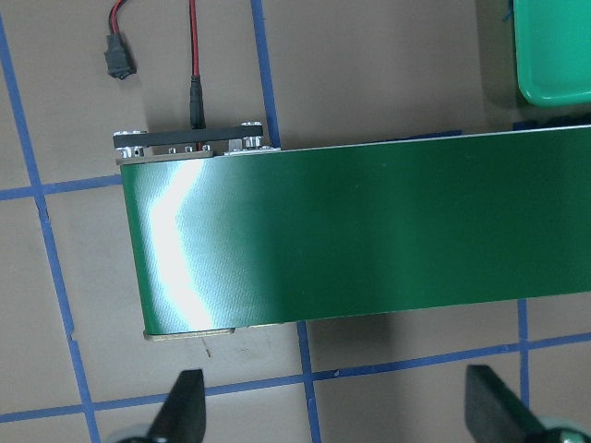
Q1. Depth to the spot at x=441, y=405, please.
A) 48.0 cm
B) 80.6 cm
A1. A

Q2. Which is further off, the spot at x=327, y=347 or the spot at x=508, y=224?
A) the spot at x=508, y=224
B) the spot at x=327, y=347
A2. B

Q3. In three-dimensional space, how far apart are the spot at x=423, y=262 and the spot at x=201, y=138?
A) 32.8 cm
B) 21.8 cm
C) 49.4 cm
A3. B

